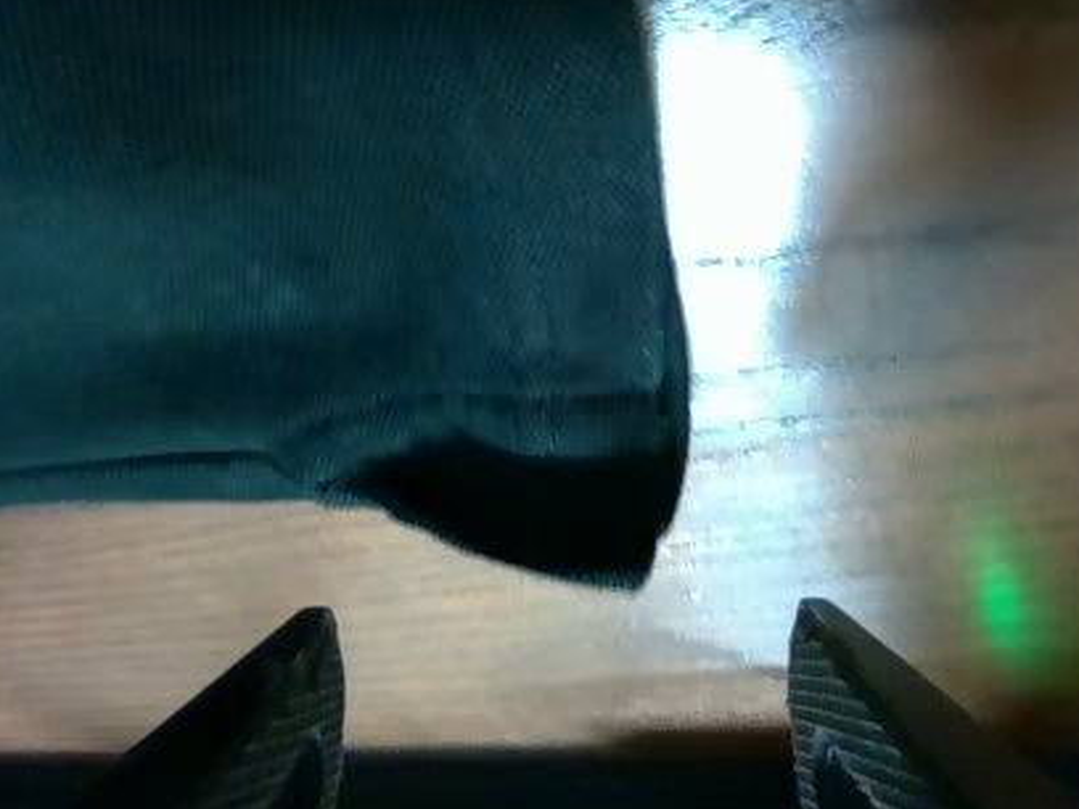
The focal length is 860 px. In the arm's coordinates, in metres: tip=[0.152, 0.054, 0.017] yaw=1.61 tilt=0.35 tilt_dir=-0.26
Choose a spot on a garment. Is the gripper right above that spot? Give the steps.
Garment: at (194, 233)
Spot straight below the gripper: (584, 472)
Error right in the image ≈ -0.045 m
Error up in the image ≈ 0.034 m
Image right, in the arm's axes = (cos(yaw), sin(yaw)) = (cos(1.61), sin(1.61)) = (-0.039, 0.999)
Image up, in the arm's axes = (-sin(yaw), cos(yaw)) = (-0.999, -0.039)
Move = error right × image right + error up × image up = -0.045 × (-0.039, 0.999) + 0.034 × (-0.999, -0.039) = (-0.032, -0.046) m
Goal = tip + move = (0.152, 0.054) + (-0.032, -0.046) = (0.120, 0.008) m
Distance to move = √((-0.032)² + (-0.046)²) = 0.056 m
Lined up (within 0.02 m)? 0.056 ≥ 0.02, so no
